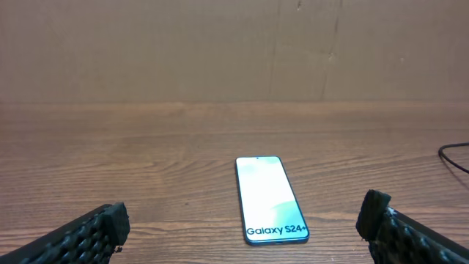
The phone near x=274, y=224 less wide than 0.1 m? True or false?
true
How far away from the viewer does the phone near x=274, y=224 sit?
0.288 m, roughly.
